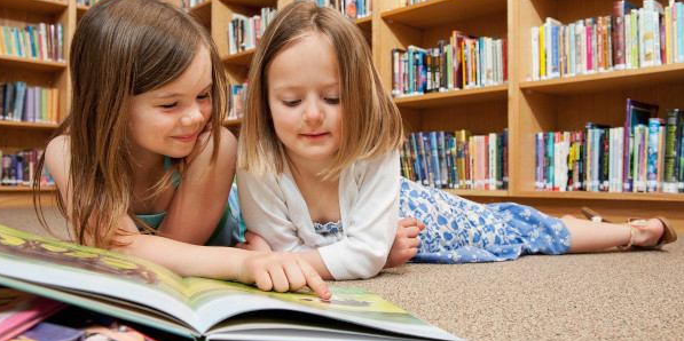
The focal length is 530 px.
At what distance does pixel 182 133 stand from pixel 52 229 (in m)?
1.40

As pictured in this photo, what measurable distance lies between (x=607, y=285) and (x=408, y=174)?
166 centimetres

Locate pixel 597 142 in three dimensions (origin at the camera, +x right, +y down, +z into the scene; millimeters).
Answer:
(950, -104, 1961)

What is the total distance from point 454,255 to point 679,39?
4.10 feet

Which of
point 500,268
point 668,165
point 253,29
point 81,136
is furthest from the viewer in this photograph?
point 253,29

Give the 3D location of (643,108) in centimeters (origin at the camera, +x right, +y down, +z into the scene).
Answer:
(111, -23, 194)

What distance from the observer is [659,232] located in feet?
4.50

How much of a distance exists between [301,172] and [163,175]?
26 centimetres

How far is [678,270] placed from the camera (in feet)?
3.44

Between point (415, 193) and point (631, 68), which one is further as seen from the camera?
point (631, 68)

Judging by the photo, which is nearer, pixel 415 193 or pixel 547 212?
pixel 415 193

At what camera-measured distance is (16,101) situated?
11.3ft

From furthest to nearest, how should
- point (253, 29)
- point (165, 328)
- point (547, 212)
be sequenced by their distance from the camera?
point (253, 29), point (547, 212), point (165, 328)

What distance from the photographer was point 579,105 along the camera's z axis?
7.33 ft

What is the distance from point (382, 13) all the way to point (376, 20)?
0.14ft

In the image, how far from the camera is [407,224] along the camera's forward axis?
3.33 feet

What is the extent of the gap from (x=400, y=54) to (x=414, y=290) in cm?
185

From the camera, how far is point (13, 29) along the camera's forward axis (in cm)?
346

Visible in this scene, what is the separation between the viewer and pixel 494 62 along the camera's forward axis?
2.23 metres

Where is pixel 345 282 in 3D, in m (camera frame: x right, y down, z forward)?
(0.01, 0.19, 0.90)

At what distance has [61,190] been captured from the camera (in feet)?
3.07

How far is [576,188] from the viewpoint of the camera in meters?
2.01

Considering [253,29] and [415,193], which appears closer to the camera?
[415,193]
